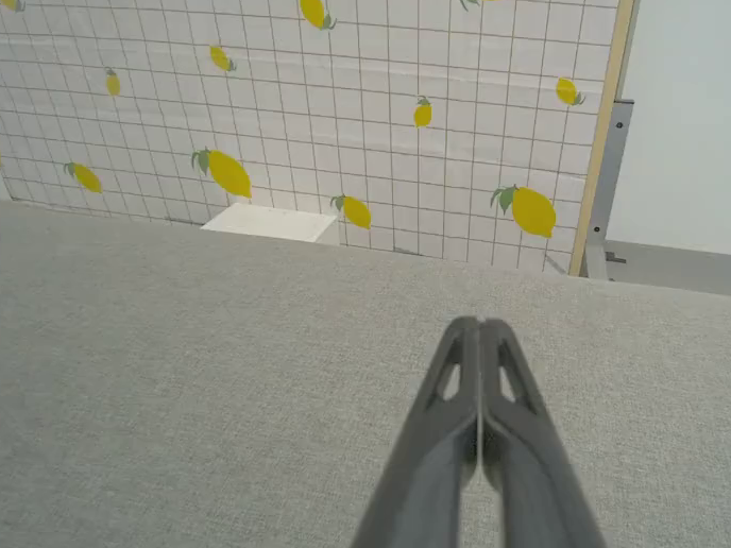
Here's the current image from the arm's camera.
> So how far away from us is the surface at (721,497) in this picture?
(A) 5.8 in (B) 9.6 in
B
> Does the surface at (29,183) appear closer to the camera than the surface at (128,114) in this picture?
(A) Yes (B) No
B
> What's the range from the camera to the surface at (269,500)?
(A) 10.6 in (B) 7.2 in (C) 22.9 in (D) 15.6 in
A
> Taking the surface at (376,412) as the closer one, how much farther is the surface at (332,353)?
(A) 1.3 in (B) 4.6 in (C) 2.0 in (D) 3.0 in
C
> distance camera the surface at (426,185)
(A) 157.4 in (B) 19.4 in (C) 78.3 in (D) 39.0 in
D
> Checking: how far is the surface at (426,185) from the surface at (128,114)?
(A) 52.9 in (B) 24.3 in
B
